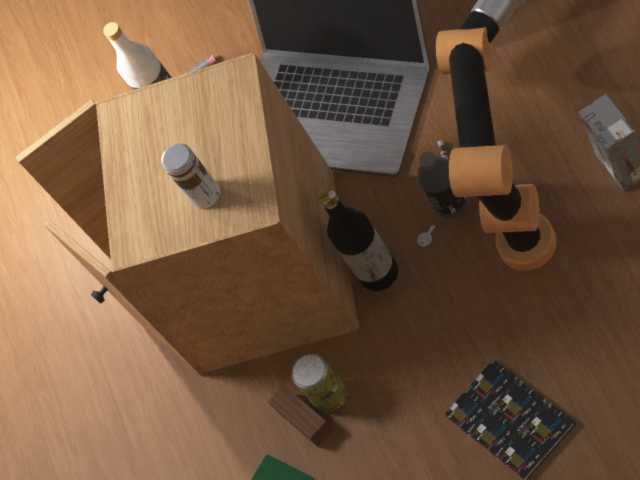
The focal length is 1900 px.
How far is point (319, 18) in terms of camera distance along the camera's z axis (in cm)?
365.2

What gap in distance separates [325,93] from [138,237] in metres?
0.67

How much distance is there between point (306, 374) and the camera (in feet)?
10.79

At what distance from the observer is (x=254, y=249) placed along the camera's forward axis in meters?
3.14

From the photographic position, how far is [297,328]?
3.40 m

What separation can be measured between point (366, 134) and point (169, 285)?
0.60 metres

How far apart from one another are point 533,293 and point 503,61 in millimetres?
496

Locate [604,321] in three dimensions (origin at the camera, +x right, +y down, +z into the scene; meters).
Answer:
(0.493, 0.141, 3.289)

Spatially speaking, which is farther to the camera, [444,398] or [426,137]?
[426,137]

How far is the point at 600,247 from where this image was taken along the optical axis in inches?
132.12

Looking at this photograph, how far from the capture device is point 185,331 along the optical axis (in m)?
3.35

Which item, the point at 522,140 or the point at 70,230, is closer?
the point at 522,140

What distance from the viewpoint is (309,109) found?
12.060ft

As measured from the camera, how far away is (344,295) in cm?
340.0

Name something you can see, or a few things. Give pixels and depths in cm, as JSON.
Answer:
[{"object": "bottle", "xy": [439, 185], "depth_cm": 338.0}, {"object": "laptop", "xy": [348, 75], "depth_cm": 368.3}]

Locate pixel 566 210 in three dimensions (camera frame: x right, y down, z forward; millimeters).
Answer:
(443, -53, 3411)

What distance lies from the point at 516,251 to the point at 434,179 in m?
0.19
